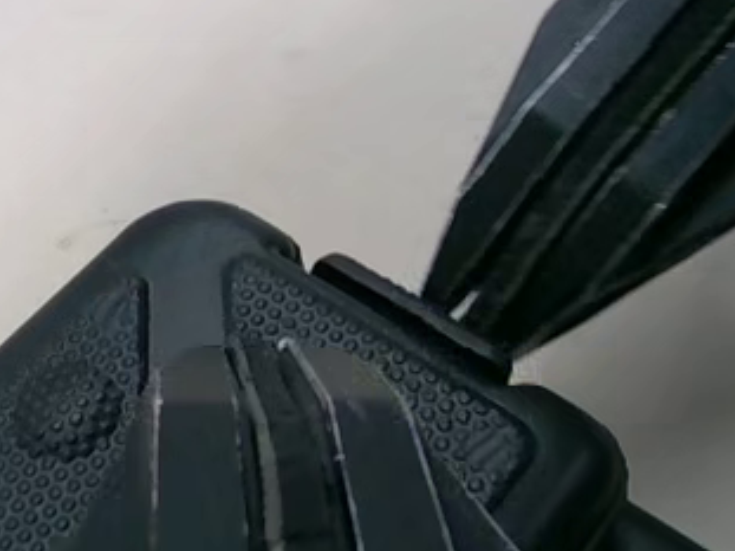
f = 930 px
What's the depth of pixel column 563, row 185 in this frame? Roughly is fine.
0.12 meters
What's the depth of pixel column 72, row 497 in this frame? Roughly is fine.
0.10 meters
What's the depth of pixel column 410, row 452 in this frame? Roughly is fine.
0.07 meters
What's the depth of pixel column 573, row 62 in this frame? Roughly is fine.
0.12 meters
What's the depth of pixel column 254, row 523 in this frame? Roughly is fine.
0.06 meters
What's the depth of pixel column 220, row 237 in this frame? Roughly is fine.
0.13 meters
